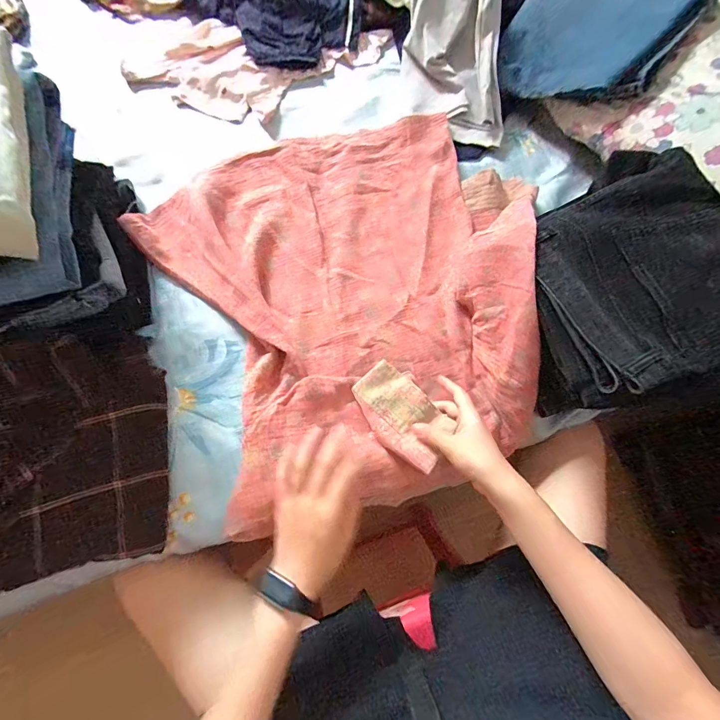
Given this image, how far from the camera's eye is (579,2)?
1.773 feet

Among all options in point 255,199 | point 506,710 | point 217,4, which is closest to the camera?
point 506,710

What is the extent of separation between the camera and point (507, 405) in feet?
1.549

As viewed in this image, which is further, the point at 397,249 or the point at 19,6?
the point at 19,6

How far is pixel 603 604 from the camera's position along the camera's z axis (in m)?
0.318

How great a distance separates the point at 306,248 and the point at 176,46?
417 millimetres

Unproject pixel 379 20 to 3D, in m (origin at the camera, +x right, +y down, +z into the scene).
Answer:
(0.034, -0.586, 0.651)

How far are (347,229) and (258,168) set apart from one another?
170mm

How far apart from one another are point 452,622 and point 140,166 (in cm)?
75.2

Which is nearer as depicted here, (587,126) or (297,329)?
(297,329)

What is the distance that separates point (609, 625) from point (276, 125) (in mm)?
738

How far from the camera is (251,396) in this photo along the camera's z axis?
0.460 meters

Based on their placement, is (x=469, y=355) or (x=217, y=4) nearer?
(x=469, y=355)

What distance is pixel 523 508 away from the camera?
0.361m

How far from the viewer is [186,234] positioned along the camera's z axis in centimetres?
53.8

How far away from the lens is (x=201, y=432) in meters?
0.472

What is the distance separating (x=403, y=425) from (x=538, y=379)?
18.3 centimetres

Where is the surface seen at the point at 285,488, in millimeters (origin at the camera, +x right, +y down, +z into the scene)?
(-74, 128, 376)

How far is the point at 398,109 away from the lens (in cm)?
61.4

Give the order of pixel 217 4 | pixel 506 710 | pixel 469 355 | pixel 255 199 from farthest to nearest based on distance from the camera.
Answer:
pixel 217 4 → pixel 255 199 → pixel 469 355 → pixel 506 710

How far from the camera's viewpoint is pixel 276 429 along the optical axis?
17.63 inches

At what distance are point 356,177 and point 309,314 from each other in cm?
23.7

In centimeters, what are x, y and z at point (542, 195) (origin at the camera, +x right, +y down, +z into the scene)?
(28.8, -25.9, 59.4)
